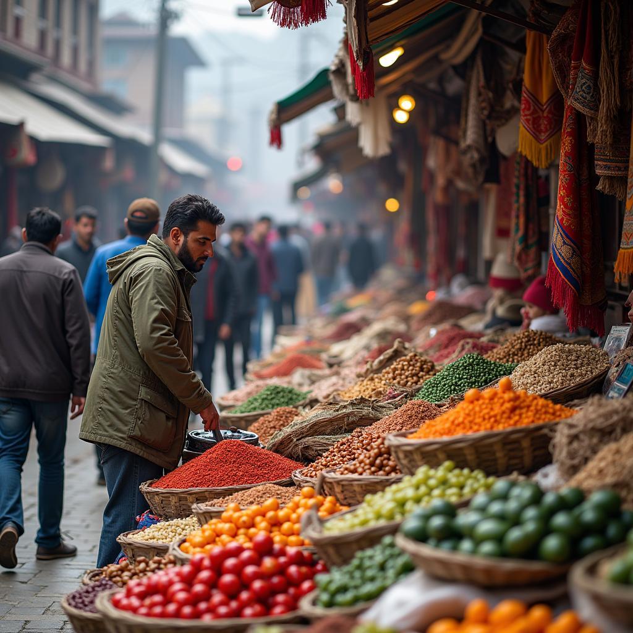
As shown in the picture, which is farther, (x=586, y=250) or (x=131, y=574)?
(x=586, y=250)

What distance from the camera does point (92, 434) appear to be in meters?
4.23

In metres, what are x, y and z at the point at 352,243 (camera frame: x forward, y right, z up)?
(19.91, 0.83, 1.68)

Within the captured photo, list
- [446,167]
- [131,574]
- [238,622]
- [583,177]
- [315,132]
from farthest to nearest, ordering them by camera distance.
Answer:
[315,132]
[446,167]
[583,177]
[131,574]
[238,622]

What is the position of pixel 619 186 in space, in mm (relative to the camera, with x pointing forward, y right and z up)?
(4148, 1445, 622)

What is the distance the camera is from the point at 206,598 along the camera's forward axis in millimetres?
3023

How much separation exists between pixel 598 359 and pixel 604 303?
0.35 meters

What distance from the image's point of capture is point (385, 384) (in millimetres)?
5668

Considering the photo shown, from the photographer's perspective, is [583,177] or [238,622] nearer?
[238,622]

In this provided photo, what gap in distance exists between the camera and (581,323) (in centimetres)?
456

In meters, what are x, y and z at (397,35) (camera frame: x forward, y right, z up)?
(5.95, 0.55, 1.92)

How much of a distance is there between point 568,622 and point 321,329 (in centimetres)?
1028

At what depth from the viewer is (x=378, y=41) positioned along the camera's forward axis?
4902 millimetres

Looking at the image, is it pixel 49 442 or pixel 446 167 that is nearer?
pixel 49 442

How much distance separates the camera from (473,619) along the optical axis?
2.38 metres

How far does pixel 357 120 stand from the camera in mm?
7406

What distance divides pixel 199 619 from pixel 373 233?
96.3ft

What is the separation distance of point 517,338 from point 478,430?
2190 millimetres

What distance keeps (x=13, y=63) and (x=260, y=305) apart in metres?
6.33

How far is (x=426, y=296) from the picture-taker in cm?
1409

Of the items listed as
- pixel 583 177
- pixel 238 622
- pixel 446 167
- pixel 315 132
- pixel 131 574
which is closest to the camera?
pixel 238 622

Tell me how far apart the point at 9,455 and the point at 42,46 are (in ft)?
53.3

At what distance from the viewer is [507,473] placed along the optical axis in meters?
3.33
